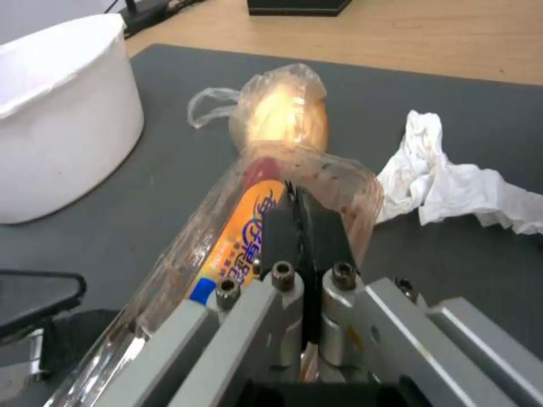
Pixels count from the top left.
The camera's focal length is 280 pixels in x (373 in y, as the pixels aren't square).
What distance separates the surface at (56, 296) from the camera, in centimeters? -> 9.2 cm
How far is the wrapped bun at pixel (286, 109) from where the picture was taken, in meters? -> 0.225 m
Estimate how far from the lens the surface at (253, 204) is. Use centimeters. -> 17.7 cm
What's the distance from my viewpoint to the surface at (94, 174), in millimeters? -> 292 mm
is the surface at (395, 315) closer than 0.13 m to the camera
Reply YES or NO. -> YES
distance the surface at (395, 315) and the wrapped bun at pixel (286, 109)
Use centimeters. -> 17.7 cm
